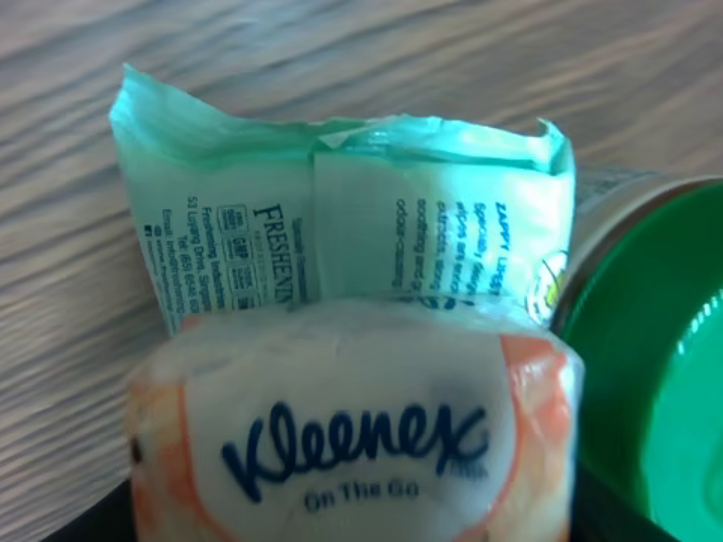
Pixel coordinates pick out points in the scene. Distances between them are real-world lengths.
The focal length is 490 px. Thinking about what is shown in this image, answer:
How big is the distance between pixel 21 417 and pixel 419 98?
0.14 metres

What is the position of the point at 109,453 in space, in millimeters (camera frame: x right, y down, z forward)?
(-74, 54, 141)

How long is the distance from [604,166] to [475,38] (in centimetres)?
5.7

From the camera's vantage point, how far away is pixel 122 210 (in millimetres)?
125

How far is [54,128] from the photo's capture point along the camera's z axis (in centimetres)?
11.7

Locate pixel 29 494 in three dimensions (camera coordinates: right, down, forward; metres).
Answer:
(-0.096, 0.065, 0.139)

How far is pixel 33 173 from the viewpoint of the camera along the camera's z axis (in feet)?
0.39

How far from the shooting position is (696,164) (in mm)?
157

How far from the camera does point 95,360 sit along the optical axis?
0.437ft

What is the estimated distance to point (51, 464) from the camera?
138 mm

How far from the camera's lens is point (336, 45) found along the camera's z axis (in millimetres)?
126

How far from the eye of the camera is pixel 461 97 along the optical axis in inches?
5.34

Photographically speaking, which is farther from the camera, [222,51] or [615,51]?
[615,51]

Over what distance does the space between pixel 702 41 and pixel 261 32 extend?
0.13 metres

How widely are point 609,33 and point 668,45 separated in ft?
0.07

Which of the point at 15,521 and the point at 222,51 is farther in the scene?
the point at 15,521

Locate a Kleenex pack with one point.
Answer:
(353, 437)
